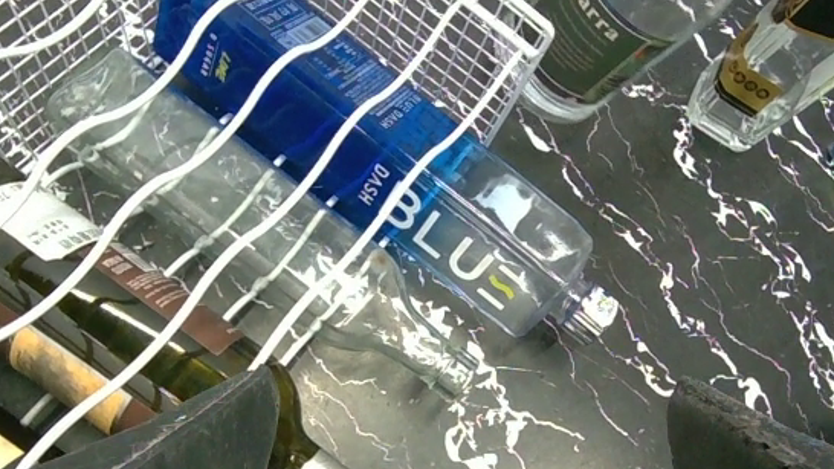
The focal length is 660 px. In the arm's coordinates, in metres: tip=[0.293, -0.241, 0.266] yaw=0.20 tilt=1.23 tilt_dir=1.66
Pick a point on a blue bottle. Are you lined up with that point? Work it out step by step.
Blue bottle: at (477, 226)
Going straight down, the gripper lands at: (346, 462)
Gap right in the image ≈ 0.063 m
Gap up in the image ≈ 0.131 m
Image right, in the arm's axes = (cos(yaw), sin(yaw)) = (cos(0.20), sin(0.20)) = (0.980, 0.199)
Image up, in the arm's axes = (-sin(yaw), cos(yaw)) = (-0.199, 0.980)
Move = gap right * image right + gap up * image up = 0.063 * (0.980, 0.199) + 0.131 * (-0.199, 0.980) = (0.036, 0.141) m
Goal = tip + move = (0.293, -0.241) + (0.036, 0.141) = (0.329, -0.100) m
Length of the move = sqrt(0.036^2 + 0.141^2) = 0.146 m
Lined up (within 0.02 m)? 0.146 >= 0.02, so no
